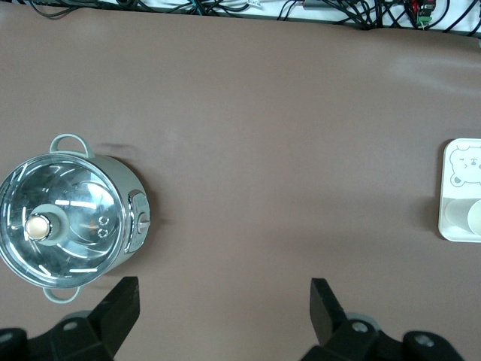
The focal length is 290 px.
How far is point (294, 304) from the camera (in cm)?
64.3
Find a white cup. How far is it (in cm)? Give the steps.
Position in the image: (461, 212)
Edge pixels: (462, 199), (462, 228)
Span in the image = 228 - 199 = 29 px
Actual span: about 6.1 cm
Distance = focal length * actual span / span in the image = 290 * 6.1 / 29 = 61.0 cm
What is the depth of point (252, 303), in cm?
64.5
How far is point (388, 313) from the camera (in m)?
0.639
